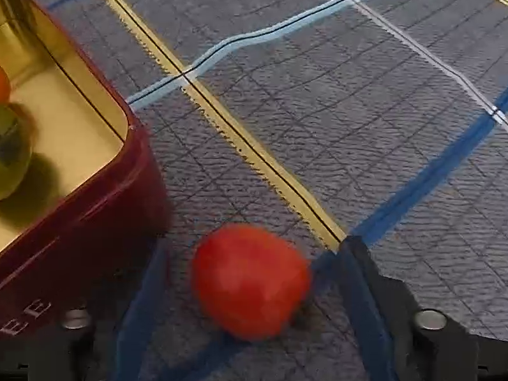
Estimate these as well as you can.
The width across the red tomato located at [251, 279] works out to 3 centimetres.
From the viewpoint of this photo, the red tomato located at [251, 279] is 10 centimetres away.
